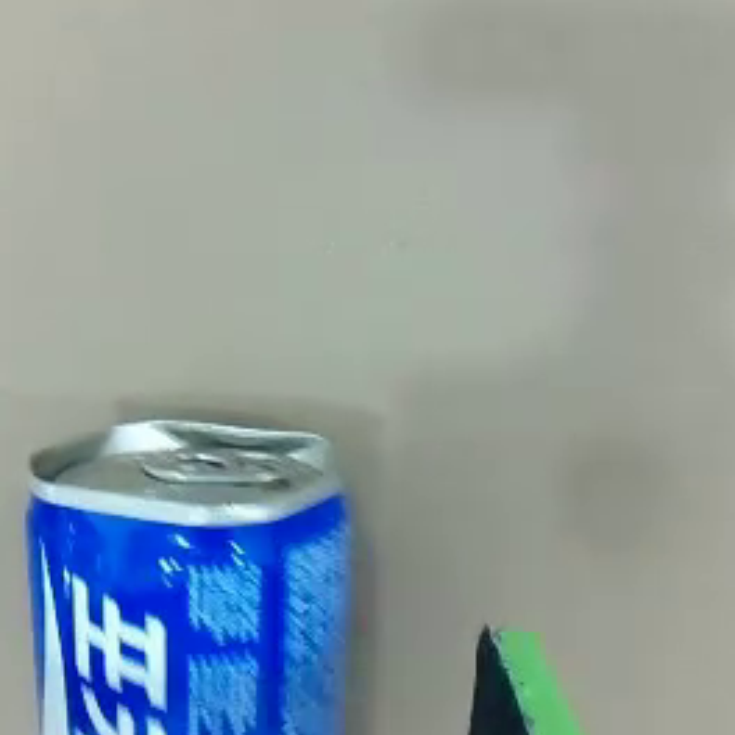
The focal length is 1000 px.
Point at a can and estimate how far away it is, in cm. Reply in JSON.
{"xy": [187, 538], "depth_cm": 13.9}
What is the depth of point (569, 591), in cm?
17.2
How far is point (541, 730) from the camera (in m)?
0.106
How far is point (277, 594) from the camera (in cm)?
14.4
